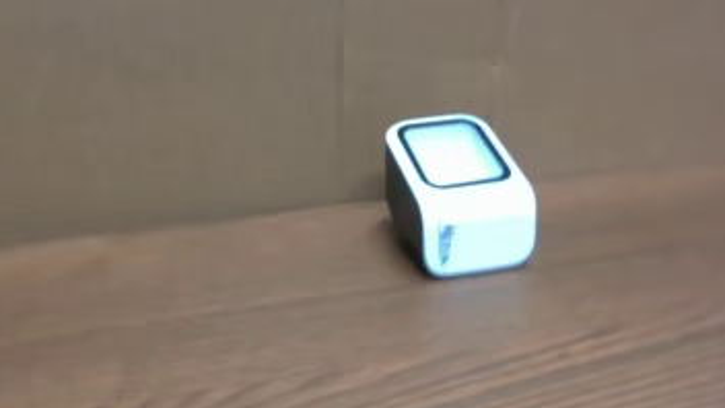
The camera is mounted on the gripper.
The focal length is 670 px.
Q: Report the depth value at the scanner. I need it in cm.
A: 49.5 cm.
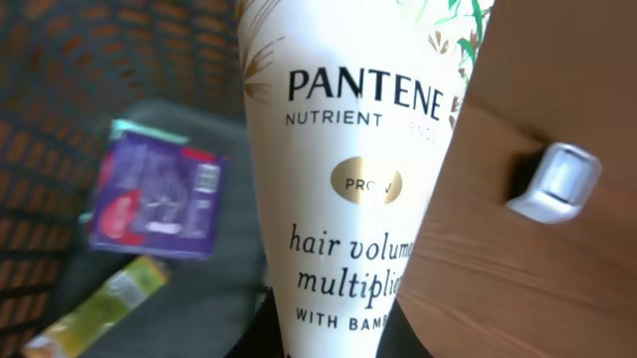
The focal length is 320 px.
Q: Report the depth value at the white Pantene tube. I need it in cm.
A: 5.6 cm.
